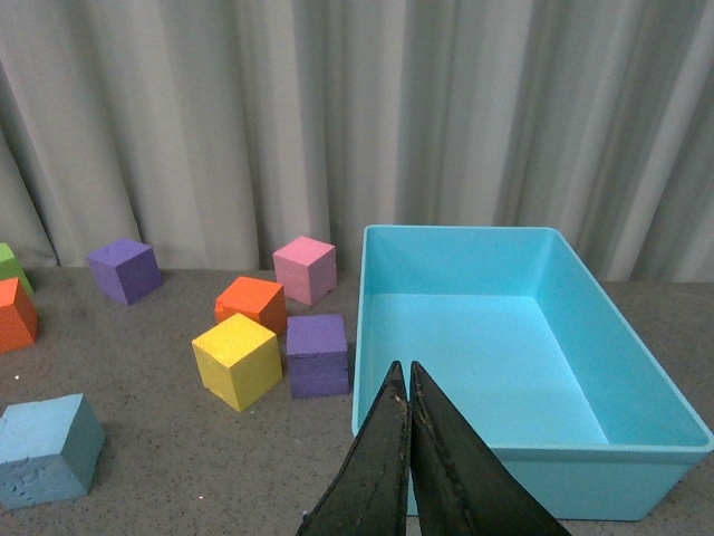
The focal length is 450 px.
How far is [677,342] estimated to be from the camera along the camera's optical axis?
53.1 centimetres

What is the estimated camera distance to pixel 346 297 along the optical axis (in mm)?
611

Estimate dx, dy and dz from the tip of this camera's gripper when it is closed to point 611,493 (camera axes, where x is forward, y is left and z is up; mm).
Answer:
(214, -174, -134)

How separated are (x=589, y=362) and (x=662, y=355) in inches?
5.41

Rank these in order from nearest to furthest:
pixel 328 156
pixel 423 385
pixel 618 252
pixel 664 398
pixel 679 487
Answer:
pixel 423 385
pixel 664 398
pixel 679 487
pixel 328 156
pixel 618 252

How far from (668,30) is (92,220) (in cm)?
79.1

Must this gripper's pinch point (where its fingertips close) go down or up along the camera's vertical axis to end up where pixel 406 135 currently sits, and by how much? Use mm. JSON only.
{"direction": "up", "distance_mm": 204}

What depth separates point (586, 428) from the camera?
41.5 centimetres

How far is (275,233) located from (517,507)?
0.639 meters

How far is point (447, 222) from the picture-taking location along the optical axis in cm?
68.5

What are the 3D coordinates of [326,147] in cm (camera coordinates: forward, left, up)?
(60.6, 4.3, 17.1)

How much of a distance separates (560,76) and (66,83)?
24.35 inches

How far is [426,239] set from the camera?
0.569 meters

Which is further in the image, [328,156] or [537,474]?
[328,156]

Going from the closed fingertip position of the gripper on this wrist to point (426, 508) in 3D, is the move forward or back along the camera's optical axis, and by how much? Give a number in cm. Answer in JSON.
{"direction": "back", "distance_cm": 2.2}

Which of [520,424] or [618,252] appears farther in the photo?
[618,252]

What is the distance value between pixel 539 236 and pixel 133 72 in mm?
548

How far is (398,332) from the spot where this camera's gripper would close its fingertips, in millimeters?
443

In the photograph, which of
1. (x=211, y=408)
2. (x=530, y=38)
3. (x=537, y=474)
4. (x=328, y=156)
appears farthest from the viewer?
(x=328, y=156)

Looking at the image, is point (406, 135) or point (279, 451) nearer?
point (279, 451)

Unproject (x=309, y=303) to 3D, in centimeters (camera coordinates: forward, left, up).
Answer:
(59.4, 6.4, -3.9)

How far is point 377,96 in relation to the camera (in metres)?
0.569

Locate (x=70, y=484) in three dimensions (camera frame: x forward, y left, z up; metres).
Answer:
(0.351, 0.229, -0.168)

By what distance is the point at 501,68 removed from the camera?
1.771ft

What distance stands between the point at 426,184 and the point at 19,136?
0.565 meters

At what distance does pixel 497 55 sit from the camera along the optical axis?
1.762 feet

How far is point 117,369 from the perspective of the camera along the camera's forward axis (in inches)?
19.46
